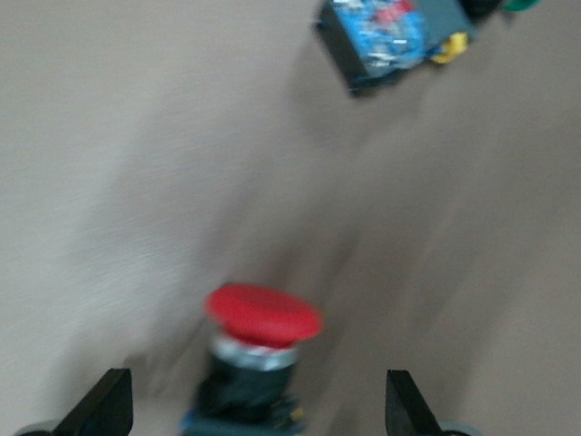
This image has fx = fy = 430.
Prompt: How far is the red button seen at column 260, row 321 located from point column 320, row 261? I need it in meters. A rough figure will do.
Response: 0.04 m

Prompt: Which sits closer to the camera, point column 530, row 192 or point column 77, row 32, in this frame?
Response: point column 77, row 32

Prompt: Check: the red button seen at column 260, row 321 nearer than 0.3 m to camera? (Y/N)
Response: Y

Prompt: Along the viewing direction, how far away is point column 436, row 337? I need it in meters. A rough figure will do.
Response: 0.17 m

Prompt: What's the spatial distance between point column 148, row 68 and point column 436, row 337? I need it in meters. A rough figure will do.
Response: 0.15 m

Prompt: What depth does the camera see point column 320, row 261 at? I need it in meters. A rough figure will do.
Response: 0.16 m

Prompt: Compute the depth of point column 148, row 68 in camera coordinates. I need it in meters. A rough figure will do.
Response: 0.15 m

